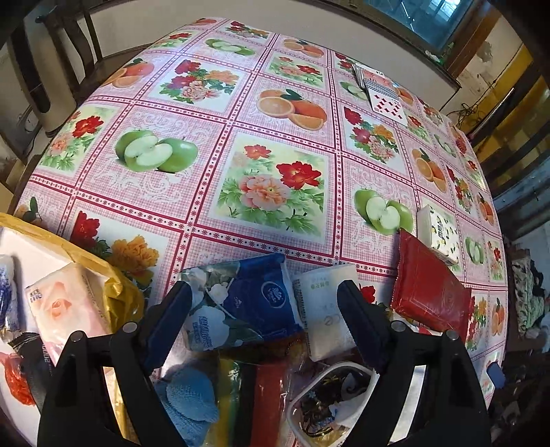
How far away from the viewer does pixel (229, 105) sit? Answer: Looks like 0.214 m.
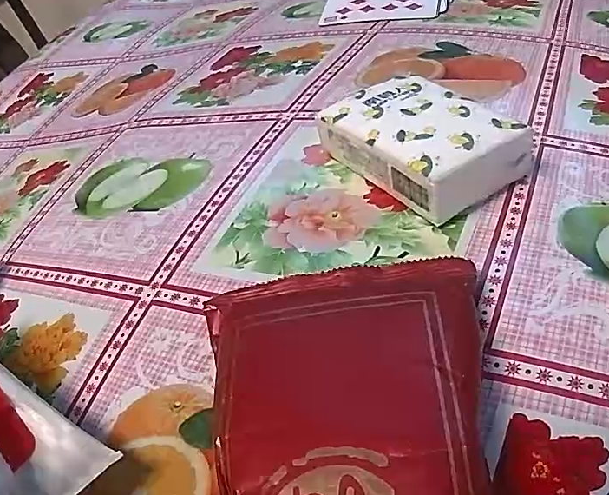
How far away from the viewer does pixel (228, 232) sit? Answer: Looks like 0.219 m.
